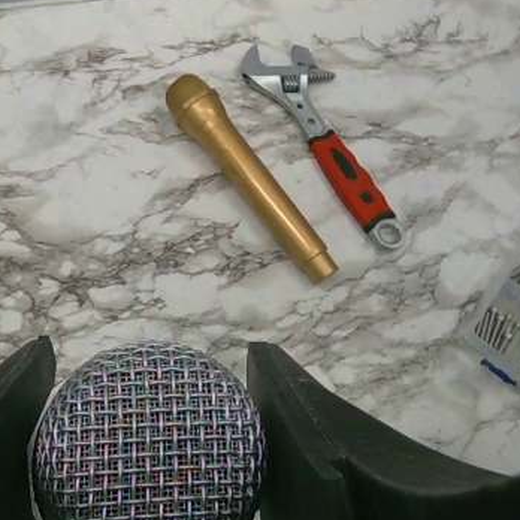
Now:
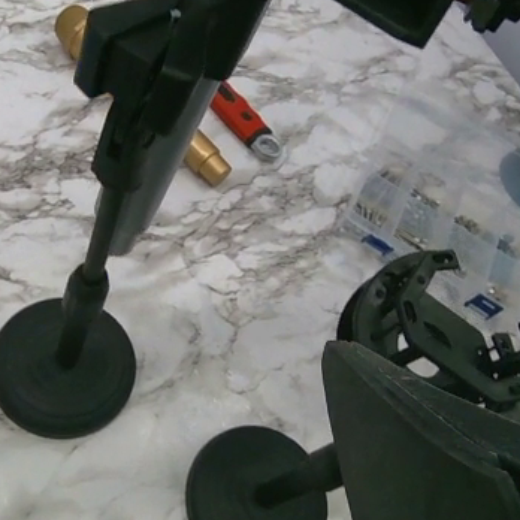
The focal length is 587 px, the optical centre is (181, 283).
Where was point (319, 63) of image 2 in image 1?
[473, 113]
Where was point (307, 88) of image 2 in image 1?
[451, 150]
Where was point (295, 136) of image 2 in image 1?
[425, 216]
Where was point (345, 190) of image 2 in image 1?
[477, 287]
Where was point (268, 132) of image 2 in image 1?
[391, 216]
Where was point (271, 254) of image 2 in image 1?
[371, 367]
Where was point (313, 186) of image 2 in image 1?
[436, 281]
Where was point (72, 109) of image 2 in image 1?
[176, 190]
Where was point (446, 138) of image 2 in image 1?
out of view
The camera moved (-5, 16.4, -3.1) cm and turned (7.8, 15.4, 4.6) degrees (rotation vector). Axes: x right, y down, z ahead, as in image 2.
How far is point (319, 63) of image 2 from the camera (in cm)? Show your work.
Match in image 1: (473, 113)
Lens distortion: small
Corrected for the turn = (473, 113) rotated by (-7.8, -15.4, -4.6) degrees = (281, 193)
Disparity in y = 193 − 63 = 130 px
Pixels from centre = 193 − 283 = -90 px
Depth = (focal length × move down − pixels from centre × move ahead) / disparity = (587 × 16.4 − (-90) × (-3.1)) / 130 = (9626.8 − 279) / 130 = 9347.8 / 130 = 71.9 cm
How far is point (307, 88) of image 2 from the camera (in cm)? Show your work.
Match in image 1: (451, 150)
Lens distortion: small
Corrected for the turn = (451, 150) rotated by (-7.8, -15.4, -4.6) degrees = (266, 226)
Disparity in y = 226 − 88 = 138 px
Pixels from centre = 226 − 283 = -57 px
Depth = (focal length × move down − pixels from centre × move ahead) / disparity = (587 × 16.4 − (-57) × (-3.1)) / 138 = (9626.8 − 176.7) / 138 = 9450.1 / 138 = 68.5 cm
